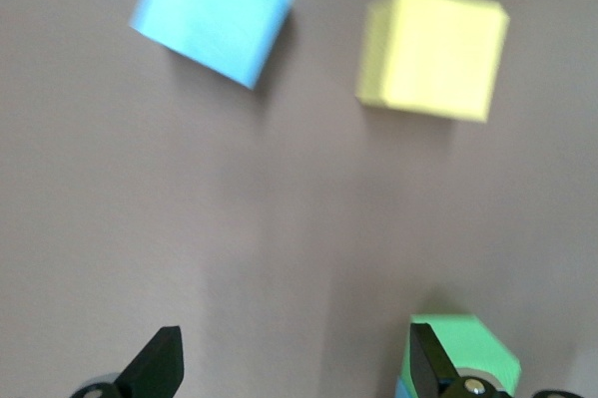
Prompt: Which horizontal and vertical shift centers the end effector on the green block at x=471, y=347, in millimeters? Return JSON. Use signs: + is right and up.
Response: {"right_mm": 123, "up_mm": -71}

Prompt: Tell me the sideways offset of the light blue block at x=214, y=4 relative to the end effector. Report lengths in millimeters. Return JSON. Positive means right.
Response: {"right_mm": -42}

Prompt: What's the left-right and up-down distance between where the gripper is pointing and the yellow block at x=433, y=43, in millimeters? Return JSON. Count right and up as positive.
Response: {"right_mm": 72, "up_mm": 133}

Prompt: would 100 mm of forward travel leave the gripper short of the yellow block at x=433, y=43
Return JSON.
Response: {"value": false}

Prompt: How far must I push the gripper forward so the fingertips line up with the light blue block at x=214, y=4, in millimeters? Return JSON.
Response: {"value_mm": 43}

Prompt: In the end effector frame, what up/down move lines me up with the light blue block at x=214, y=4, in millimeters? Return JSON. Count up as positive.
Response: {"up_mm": 147}

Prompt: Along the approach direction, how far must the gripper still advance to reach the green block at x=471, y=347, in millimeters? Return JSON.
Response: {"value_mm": 113}

